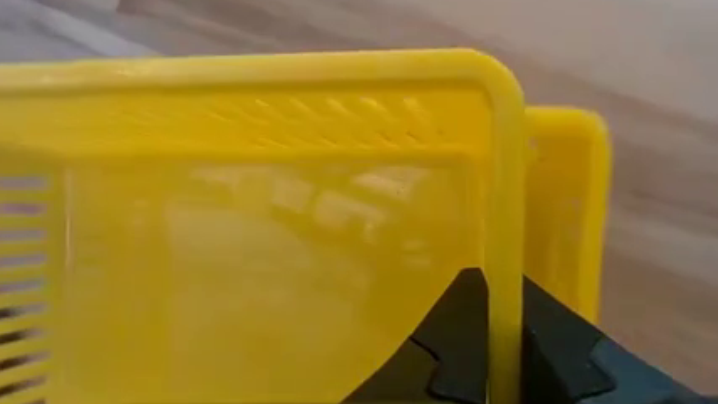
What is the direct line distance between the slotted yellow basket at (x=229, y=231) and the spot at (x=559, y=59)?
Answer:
roughly 0.125 m
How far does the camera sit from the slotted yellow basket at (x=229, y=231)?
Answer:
About 0.172 m from the camera.
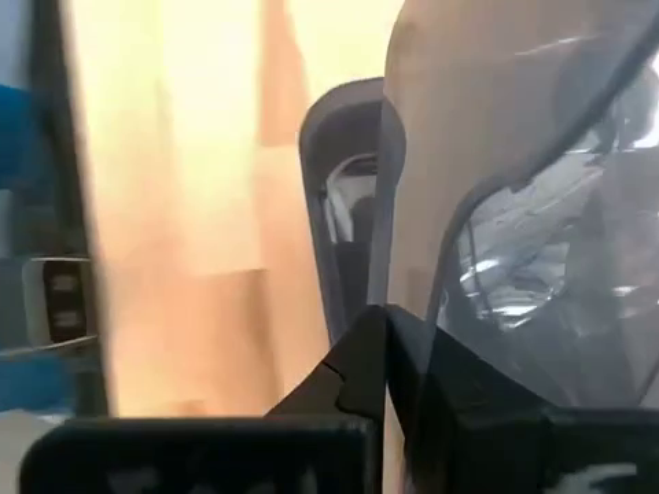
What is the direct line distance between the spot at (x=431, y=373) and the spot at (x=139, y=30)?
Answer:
roughly 0.274 m
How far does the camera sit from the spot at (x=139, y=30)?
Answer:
About 0.264 m from the camera.
